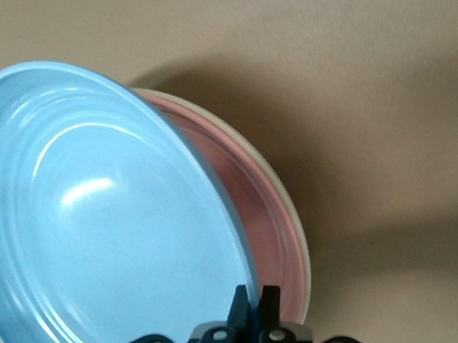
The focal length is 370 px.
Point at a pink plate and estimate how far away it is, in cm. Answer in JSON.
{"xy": [258, 197], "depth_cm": 18.2}
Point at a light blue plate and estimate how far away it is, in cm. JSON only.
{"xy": [101, 221], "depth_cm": 19.5}
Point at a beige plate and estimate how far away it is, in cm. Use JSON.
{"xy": [297, 231], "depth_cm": 17.6}
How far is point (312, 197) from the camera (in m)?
0.211
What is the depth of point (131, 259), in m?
0.195
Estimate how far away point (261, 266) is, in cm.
18.8
